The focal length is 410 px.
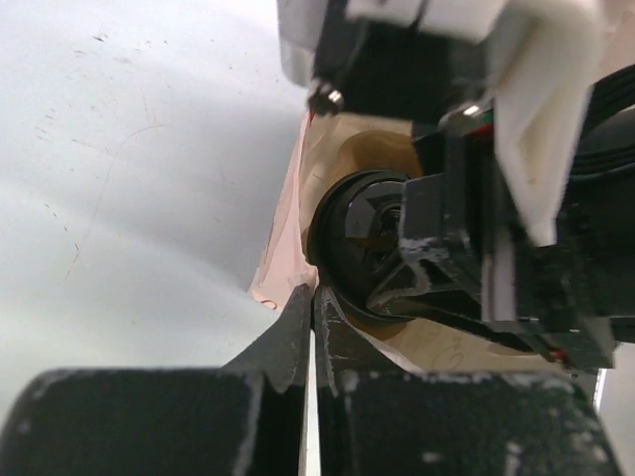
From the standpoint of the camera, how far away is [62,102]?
1.242 ft

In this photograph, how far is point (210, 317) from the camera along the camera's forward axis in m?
0.374

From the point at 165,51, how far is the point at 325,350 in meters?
0.415

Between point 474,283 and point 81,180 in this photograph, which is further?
point 81,180

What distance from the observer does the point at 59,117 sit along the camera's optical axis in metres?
0.376

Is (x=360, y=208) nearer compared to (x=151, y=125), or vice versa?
(x=360, y=208)

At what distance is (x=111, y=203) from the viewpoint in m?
0.373

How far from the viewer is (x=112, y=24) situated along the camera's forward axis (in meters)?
0.402

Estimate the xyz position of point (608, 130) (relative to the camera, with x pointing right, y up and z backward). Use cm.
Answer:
(7.6, 2.8, -10.4)

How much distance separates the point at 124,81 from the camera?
39.4cm

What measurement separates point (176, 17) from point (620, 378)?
0.641 meters

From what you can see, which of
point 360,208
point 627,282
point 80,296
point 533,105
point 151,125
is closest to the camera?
point 533,105

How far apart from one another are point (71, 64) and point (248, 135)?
0.179 m

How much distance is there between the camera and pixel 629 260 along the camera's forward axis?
95mm

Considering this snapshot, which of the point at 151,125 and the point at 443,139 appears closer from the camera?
the point at 443,139

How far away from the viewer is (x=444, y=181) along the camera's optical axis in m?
0.095

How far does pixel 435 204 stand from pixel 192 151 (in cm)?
34.5

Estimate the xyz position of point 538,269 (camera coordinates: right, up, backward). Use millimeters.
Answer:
(48, -7, -86)

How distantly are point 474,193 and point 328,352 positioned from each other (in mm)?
49

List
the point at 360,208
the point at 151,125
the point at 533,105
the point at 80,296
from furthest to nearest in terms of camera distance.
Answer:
1. the point at 151,125
2. the point at 80,296
3. the point at 360,208
4. the point at 533,105

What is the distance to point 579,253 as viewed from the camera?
0.098 meters

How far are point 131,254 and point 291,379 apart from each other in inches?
13.54

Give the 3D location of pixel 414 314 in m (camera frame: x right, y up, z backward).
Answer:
(0.045, -0.036, -0.188)
